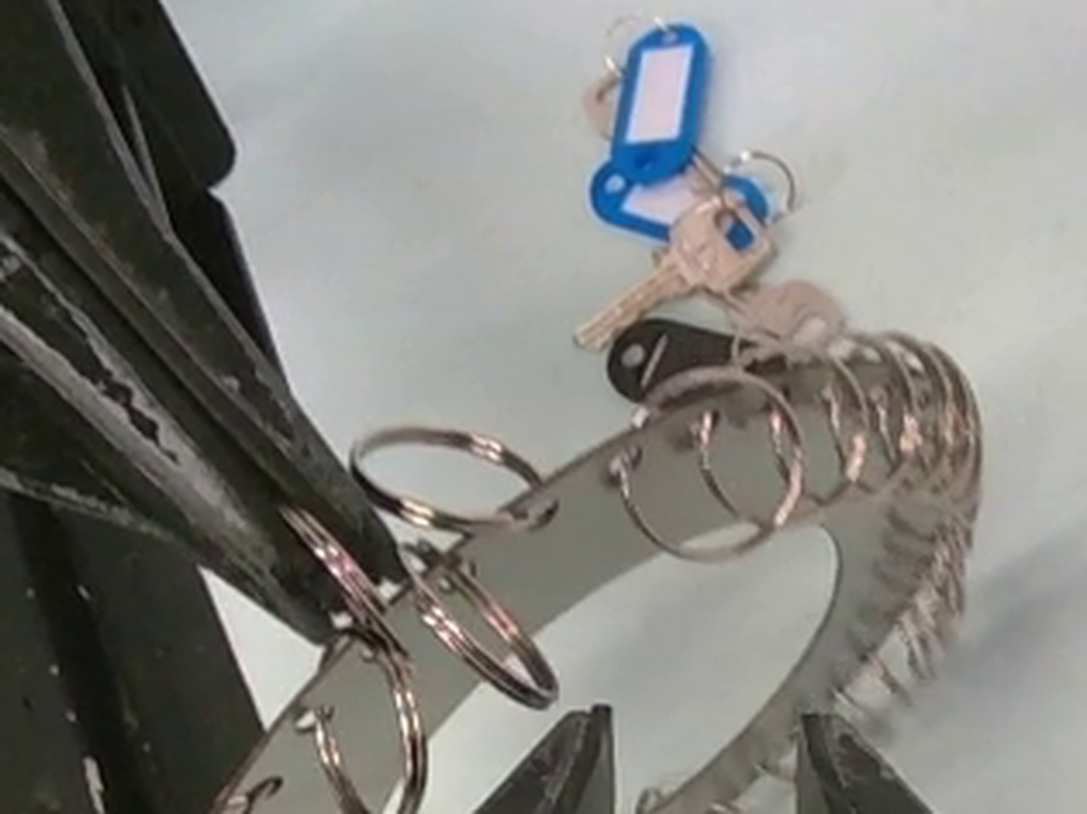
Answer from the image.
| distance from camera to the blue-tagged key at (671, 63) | 35.0 centimeters |
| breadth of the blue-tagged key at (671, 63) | 2.2 centimeters |
